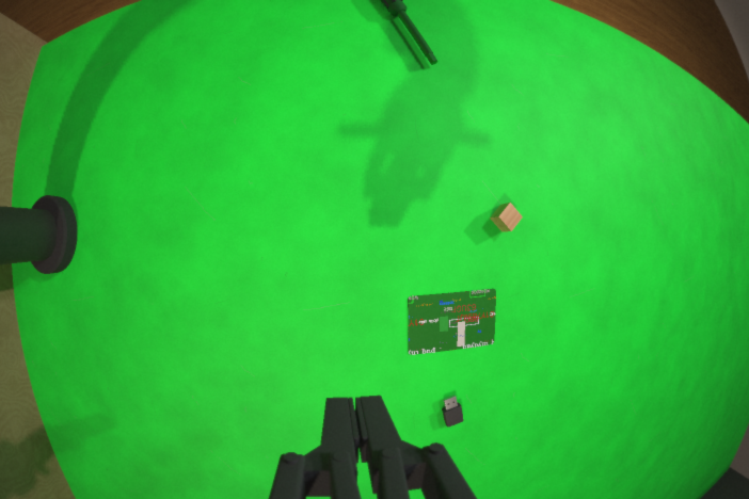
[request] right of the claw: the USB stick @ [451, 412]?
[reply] Yes.
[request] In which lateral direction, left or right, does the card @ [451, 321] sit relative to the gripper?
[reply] Right.
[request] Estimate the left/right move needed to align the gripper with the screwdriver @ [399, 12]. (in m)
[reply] Right 0.059 meters.
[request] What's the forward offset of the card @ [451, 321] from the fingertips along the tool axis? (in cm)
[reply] 13.9 centimeters.
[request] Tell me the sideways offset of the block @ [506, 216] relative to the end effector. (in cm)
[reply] Right 14.3 centimeters.
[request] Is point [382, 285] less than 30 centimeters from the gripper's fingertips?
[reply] Yes.
